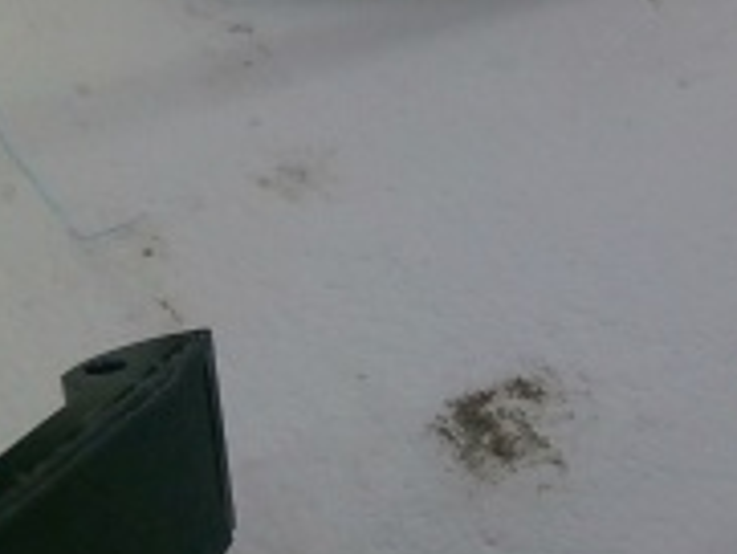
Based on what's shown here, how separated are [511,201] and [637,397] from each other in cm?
5.6

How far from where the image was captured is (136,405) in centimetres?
8.2

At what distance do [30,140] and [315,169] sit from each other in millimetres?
59

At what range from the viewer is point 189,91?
0.217 m

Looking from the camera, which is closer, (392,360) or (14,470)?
(14,470)

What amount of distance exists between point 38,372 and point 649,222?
0.407 feet

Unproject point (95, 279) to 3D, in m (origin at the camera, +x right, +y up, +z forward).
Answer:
(-0.049, -0.001, 0.179)

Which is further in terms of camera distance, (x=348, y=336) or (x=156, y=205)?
(x=156, y=205)

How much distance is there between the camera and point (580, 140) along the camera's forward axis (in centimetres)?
20.9

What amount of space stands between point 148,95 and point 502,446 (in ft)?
0.387

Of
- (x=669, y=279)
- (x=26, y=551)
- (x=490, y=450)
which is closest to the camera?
(x=26, y=551)

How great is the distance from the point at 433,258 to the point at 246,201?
0.041 metres

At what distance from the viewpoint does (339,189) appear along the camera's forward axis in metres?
0.196

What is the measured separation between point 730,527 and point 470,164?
99 mm

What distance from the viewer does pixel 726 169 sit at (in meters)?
0.203

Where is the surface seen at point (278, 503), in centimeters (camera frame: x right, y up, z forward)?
(-1.4, -3.7, 14.7)

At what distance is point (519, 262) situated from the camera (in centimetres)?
18.3

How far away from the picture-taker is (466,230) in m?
0.188

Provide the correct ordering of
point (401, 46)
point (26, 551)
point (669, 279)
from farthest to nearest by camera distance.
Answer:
point (401, 46), point (669, 279), point (26, 551)

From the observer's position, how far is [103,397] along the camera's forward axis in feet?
0.270

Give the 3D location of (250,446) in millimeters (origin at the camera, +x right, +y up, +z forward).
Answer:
(-19, -29, 155)

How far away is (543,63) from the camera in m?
0.229

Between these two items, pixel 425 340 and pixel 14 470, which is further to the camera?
pixel 425 340
